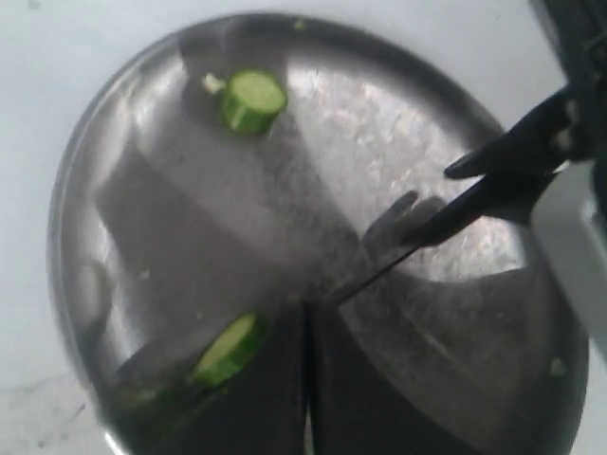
Input: Find a plate and give the pixel.
Output: (313,143)
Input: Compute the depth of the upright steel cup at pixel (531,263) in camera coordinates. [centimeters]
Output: No upright steel cup in this image.
Input: What's the camera's distance to the surface at (411,131) in centimeters?
Output: 26.9
Input: Any idea how far the vegetable at pixel (228,347) is from the surface at (15,14) in centimeters?
Output: 16.5
Input: What's the distance from my viewpoint to the surface at (210,413) in centimeters?
Output: 6.9
